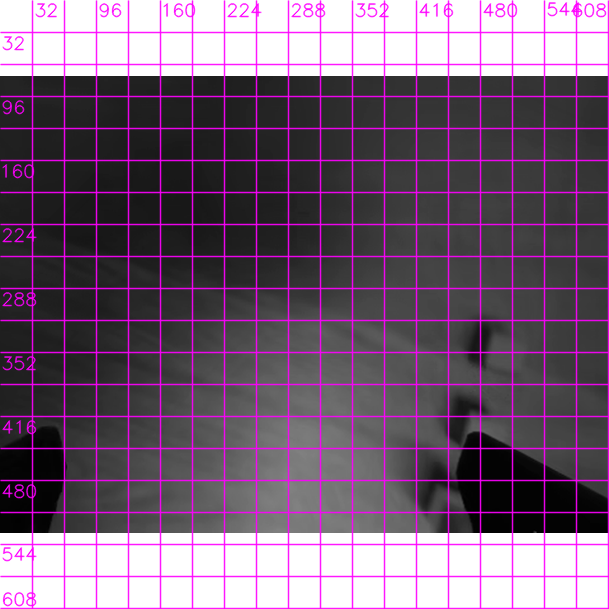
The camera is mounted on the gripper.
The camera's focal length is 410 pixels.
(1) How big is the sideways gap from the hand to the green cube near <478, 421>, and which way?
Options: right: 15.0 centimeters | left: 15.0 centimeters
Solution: right: 15.0 centimeters
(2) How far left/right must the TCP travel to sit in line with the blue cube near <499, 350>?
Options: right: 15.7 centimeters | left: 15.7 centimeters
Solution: right: 15.7 centimeters
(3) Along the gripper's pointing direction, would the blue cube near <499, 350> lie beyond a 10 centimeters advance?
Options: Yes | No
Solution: Yes
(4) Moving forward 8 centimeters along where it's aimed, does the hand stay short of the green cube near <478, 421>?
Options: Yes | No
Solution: Yes
